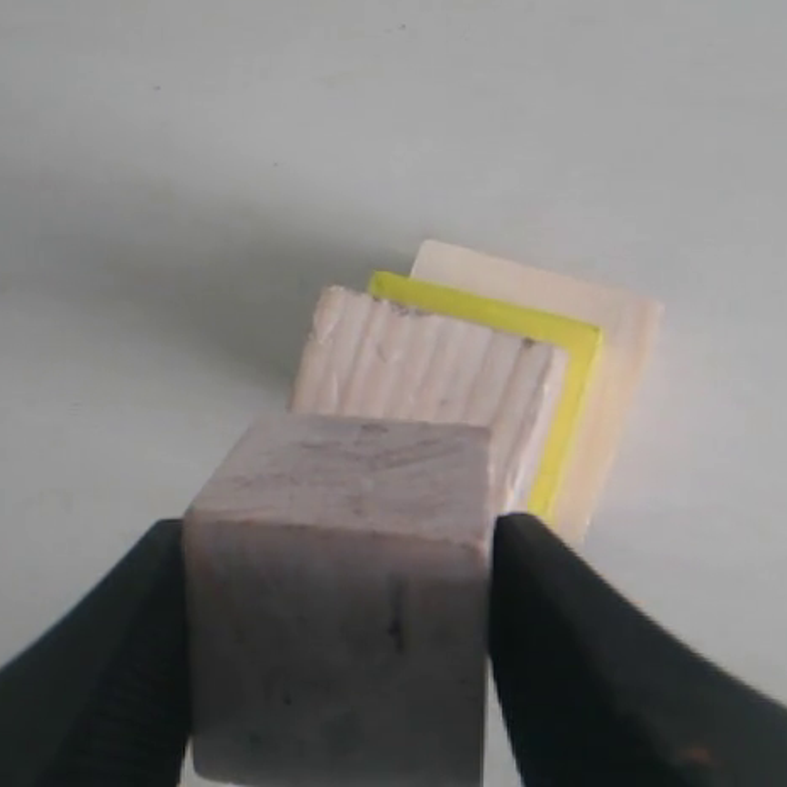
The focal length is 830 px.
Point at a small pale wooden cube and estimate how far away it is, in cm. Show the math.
Position in the image: (334, 536)
Edge pixels: (189, 600), (485, 600)
Size in pixels = 485 − 189 = 296 px
Real size ≈ 3.6 cm
Depth = focal length × real size / size in pixels = 830 × 3.6 / 296 = 10.1 cm
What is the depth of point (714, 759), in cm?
6.3
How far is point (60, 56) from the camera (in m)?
0.43
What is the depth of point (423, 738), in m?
0.10
